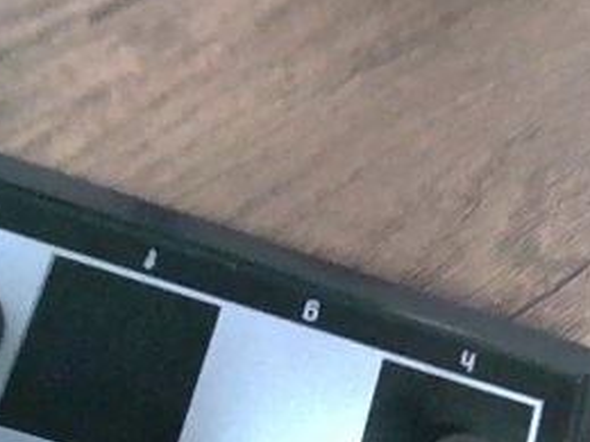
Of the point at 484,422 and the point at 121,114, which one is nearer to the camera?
the point at 484,422

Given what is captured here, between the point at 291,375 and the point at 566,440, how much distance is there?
5.5 centimetres

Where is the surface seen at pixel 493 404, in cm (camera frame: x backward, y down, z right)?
(-16.7, 3.5, 3.8)

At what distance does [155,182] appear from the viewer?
0.187m

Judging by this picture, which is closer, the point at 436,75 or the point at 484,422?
the point at 484,422

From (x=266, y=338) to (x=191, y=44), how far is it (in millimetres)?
71

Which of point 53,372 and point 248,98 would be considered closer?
point 53,372

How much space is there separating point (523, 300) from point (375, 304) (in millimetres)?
42

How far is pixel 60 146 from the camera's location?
0.186 m

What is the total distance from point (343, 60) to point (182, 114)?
39 mm

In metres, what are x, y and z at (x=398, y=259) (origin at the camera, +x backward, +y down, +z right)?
(-0.190, 0.008, 0.022)

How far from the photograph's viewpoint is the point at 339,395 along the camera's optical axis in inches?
6.41

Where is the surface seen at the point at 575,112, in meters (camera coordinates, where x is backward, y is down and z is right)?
(-0.208, -0.026, 0.066)

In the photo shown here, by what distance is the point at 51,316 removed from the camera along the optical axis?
15.9 cm

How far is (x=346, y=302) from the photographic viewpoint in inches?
6.61

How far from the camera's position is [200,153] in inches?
7.49

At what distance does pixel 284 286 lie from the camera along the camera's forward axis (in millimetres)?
167

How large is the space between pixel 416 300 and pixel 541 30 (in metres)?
0.082

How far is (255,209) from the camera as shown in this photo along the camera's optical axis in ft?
0.619

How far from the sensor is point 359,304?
16.8 cm
